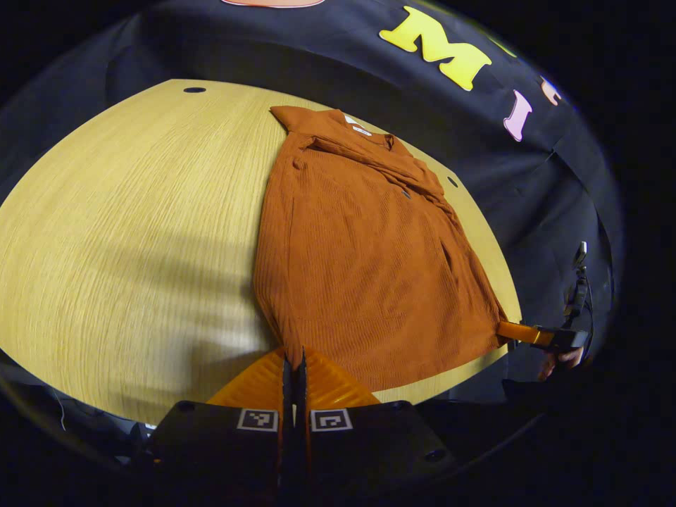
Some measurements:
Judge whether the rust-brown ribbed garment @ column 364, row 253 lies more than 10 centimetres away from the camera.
yes
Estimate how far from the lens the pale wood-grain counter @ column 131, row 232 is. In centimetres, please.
Looks like 12.4 centimetres.
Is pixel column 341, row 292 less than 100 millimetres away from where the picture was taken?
no
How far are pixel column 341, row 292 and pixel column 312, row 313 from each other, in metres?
They're about 0.035 metres apart.
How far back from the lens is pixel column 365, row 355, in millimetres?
I'd say 172 millimetres.
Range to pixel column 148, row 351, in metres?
Approximately 0.094 metres.
